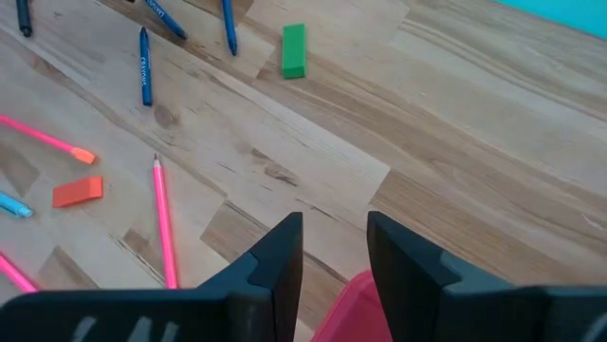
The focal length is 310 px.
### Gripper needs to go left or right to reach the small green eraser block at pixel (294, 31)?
Left, judging by the image.

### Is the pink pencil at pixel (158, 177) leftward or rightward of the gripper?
Left, as far as I can tell.

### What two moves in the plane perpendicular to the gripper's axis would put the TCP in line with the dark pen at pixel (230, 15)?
To center the dark pen at pixel (230, 15) on the tool axis, the gripper moves 8.7 cm left and 9.2 cm up.

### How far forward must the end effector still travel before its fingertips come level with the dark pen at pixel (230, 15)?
Around 23.3 cm to go.

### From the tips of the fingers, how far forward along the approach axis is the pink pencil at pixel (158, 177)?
15.8 cm ahead.

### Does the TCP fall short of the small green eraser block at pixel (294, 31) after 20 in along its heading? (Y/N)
N

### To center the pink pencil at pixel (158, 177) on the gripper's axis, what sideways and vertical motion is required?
It's 14.5 cm left and 4.5 cm down in the gripper's frame.

